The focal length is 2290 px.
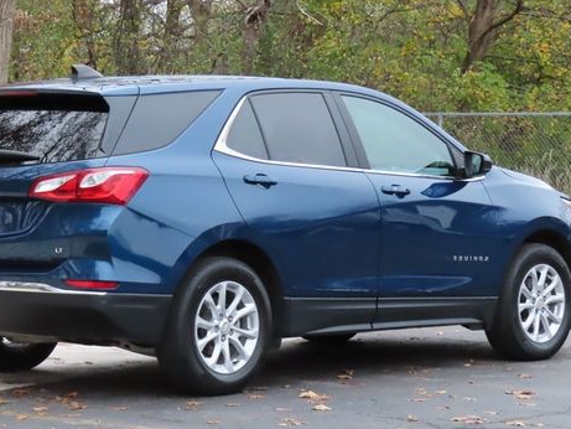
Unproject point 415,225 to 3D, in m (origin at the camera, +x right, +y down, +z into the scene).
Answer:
(0.82, 0.07, 14.53)

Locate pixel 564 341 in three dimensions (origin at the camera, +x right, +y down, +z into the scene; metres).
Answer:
(1.94, 0.88, 15.97)

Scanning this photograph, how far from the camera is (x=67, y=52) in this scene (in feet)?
143

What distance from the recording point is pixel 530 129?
38268 millimetres

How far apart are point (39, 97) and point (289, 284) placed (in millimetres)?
1828

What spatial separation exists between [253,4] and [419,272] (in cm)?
2610

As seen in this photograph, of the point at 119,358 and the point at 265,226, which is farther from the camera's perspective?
the point at 119,358

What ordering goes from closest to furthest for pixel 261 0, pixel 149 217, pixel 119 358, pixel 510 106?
1. pixel 149 217
2. pixel 119 358
3. pixel 261 0
4. pixel 510 106

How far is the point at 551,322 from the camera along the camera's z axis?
15.8 m

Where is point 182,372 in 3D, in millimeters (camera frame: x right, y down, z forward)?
(-567, 872, 12652)

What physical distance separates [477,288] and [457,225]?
1.57 feet

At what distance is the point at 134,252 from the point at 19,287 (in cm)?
65

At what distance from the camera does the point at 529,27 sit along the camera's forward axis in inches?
1816

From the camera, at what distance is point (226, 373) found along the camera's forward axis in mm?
12967

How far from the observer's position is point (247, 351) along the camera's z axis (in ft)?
43.1

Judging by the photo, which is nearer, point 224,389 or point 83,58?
point 224,389

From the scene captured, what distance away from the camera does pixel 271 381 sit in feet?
46.5

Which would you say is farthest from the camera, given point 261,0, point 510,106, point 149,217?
point 510,106

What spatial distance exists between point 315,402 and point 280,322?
766mm

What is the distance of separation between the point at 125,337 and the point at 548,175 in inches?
901

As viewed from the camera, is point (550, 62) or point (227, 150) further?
point (550, 62)

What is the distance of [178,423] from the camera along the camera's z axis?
11.7 metres

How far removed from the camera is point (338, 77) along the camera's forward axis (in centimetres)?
4085
